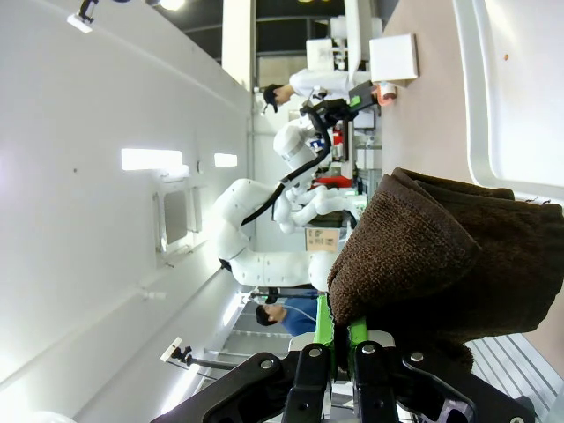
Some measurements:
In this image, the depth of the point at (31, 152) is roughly 141.4 centimeters.
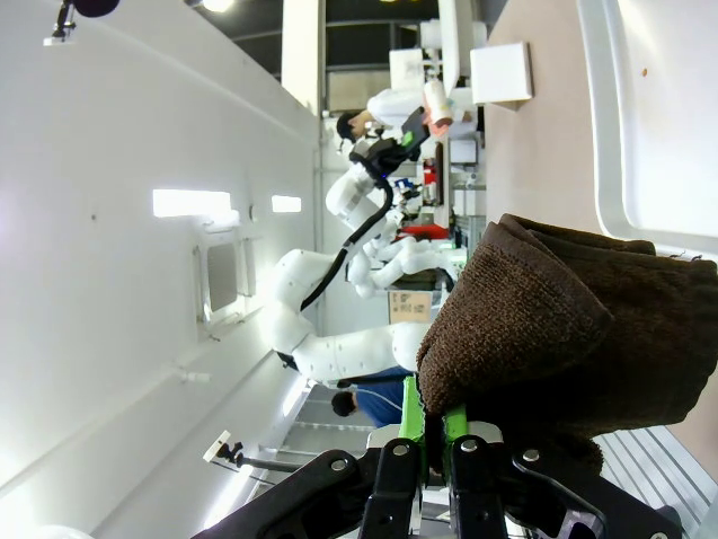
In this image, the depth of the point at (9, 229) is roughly 124.7 centimeters.
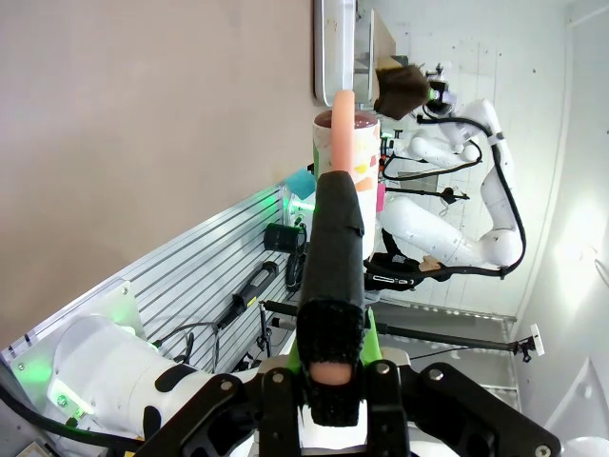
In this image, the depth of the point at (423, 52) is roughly 331.9 centimeters.
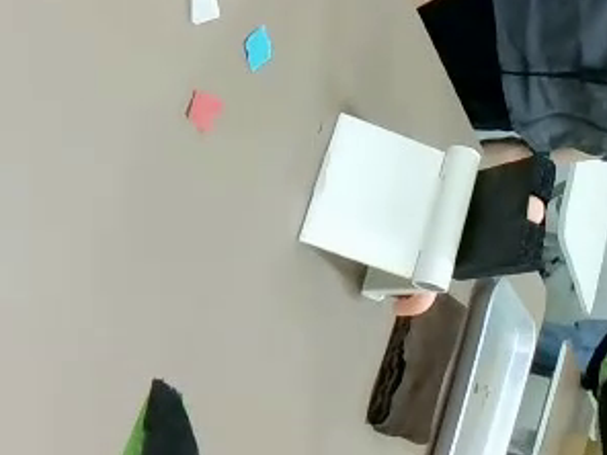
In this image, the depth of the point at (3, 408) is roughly 31.8 centimeters.
